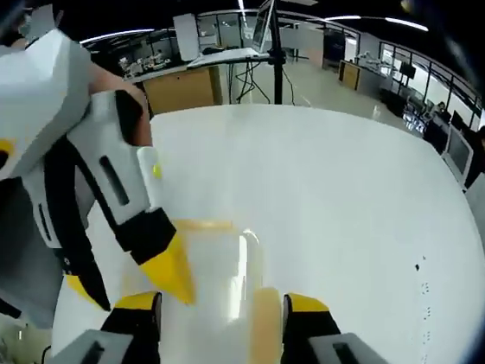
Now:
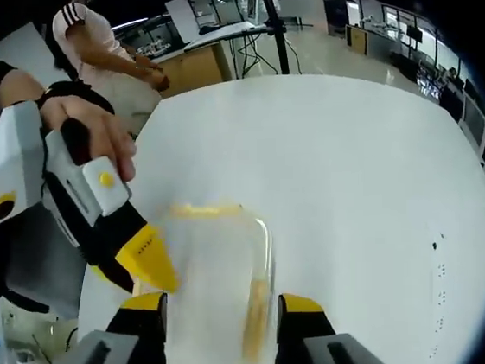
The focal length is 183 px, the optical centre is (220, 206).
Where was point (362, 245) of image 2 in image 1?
[350, 267]
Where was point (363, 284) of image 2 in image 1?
[352, 303]
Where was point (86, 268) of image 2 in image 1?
[64, 275]
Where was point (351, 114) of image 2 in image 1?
[341, 146]
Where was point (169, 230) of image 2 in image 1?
hidden
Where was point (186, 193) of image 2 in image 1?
[177, 209]
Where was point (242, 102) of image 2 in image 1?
[238, 126]
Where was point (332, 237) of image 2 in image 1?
[322, 259]
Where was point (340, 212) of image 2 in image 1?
[329, 236]
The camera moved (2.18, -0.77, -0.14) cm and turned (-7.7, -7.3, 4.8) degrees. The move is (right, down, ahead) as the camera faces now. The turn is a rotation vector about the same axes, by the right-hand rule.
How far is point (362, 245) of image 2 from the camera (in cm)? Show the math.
In image 1: (350, 267)
Lens distortion: too large to triangulate
Depth ~ 16.6 cm
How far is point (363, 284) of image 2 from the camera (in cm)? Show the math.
In image 1: (352, 303)
Lens distortion: too large to triangulate
Depth ~ 14.5 cm
